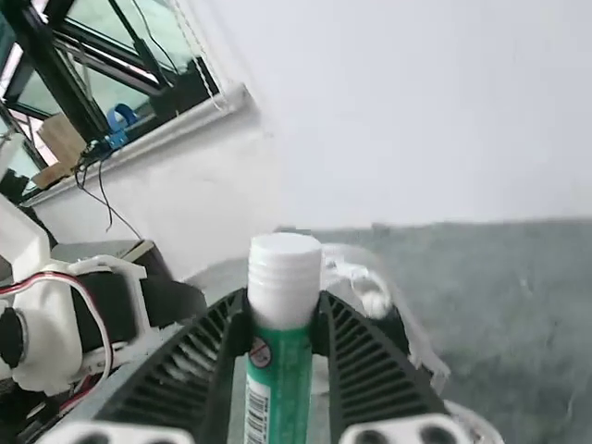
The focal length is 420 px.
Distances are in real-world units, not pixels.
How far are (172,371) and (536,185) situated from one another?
1.683 ft

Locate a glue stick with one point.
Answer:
[282, 277]

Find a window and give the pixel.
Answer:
(92, 83)

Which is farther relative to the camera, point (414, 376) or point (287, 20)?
point (287, 20)

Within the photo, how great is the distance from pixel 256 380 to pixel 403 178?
0.49 meters

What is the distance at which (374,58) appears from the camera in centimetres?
48.4

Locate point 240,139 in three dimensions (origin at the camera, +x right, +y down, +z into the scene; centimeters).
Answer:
(-10.8, -14.3, 71.2)

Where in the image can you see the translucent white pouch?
(371, 292)

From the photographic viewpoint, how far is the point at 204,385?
87mm

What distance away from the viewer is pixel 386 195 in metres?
0.62

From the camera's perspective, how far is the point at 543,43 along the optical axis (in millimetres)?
382

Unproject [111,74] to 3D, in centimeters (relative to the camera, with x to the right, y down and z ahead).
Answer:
(-50.4, -38.8, 109.7)

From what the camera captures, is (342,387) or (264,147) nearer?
(342,387)

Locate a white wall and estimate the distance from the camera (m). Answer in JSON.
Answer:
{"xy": [416, 112], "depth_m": 0.497}

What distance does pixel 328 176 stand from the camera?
653 mm

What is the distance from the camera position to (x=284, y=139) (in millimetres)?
653

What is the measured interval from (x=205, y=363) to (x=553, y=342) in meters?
0.37

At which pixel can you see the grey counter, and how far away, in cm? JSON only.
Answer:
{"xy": [500, 305], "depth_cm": 42.9}

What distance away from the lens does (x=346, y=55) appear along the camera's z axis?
1.650 feet

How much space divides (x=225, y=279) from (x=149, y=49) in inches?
22.22

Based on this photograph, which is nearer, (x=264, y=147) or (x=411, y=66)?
(x=411, y=66)

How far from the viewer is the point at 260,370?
12.7 cm
